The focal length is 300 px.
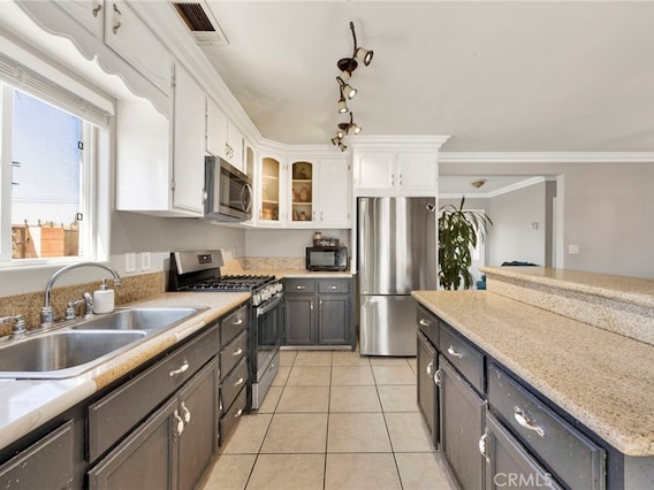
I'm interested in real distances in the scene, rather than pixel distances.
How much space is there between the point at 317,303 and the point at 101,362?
2529mm

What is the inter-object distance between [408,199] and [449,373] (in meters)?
2.12

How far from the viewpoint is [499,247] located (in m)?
6.81

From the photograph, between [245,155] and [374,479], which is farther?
[245,155]

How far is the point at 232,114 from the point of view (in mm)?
2558

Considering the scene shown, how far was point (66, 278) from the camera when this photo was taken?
4.72 feet

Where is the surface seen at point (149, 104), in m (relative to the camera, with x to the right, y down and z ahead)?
(-0.94, -0.75, 1.65)

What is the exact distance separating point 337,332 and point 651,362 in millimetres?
2747

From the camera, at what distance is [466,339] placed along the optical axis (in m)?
1.25

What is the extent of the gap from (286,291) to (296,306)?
205 millimetres

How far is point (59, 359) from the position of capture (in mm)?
1242

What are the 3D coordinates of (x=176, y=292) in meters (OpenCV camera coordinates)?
(-1.05, 0.34, 2.17)

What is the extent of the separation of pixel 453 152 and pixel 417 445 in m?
3.30

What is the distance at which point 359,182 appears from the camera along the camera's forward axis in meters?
3.32

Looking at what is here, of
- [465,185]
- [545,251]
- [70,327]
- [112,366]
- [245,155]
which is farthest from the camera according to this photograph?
[465,185]

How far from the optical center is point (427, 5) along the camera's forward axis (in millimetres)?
1452

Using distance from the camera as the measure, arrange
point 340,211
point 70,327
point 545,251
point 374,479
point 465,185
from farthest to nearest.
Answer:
point 465,185, point 545,251, point 340,211, point 374,479, point 70,327

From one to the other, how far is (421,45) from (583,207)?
3485 mm

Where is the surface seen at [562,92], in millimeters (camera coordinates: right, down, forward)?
(1845, -1191, 2223)

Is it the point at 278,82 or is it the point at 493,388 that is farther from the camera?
the point at 278,82

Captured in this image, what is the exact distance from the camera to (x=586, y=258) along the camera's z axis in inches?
146

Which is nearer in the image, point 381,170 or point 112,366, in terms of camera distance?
point 112,366

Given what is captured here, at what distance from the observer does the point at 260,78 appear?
2184 millimetres
